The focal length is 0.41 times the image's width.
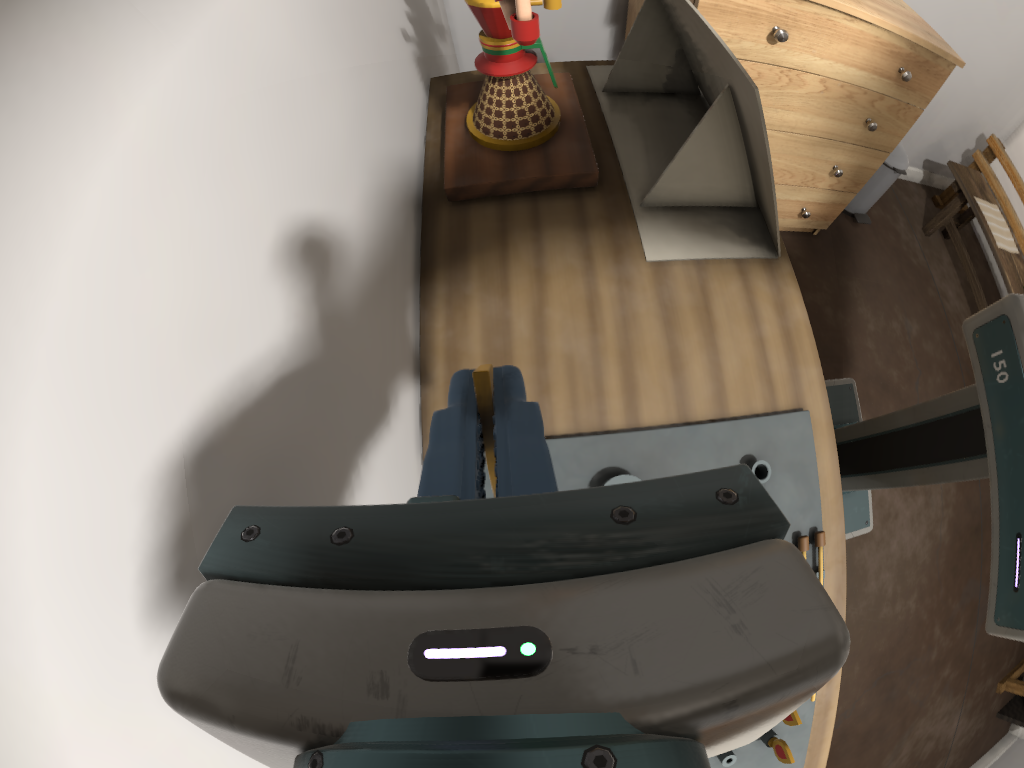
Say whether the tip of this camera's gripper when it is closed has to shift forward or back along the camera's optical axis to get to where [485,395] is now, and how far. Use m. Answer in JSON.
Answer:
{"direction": "back", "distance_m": 0.036}

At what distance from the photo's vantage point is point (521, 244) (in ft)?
1.631

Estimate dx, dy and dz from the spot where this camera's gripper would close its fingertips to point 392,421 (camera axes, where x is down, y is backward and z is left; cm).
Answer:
(3.2, -21.3, 10.1)

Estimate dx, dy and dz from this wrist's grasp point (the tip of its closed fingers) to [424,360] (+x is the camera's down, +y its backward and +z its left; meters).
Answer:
(-0.029, -0.307, 0.090)

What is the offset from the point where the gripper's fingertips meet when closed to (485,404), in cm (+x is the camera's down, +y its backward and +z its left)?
(0.4, 3.3, -0.1)

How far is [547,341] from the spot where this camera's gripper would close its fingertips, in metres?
0.307

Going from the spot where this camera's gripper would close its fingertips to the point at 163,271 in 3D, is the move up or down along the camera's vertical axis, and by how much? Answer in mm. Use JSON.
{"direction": "up", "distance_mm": 46}

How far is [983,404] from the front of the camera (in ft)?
0.780

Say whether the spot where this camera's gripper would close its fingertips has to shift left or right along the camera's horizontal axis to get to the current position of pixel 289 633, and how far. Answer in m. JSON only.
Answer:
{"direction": "left", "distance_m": 0.024}

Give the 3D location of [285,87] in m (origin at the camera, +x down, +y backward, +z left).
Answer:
(-0.189, -0.195, 0.144)

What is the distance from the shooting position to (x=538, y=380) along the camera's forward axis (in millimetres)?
453

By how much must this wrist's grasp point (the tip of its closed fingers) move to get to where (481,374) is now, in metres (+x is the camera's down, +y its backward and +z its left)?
(-0.005, 0.041, 0.000)

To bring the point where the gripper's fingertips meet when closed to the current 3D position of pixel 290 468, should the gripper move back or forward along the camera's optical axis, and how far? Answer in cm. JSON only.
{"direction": "forward", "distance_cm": 4.1}

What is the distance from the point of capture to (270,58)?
17.2 cm

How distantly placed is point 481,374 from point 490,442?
29mm

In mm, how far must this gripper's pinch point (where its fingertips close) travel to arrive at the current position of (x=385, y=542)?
100

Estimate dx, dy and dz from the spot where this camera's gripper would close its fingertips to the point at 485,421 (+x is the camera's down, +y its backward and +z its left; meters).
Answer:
(0.010, 0.029, -0.001)

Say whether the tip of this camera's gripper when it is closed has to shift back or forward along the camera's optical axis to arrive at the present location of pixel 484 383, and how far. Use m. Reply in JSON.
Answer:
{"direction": "back", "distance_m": 0.039}
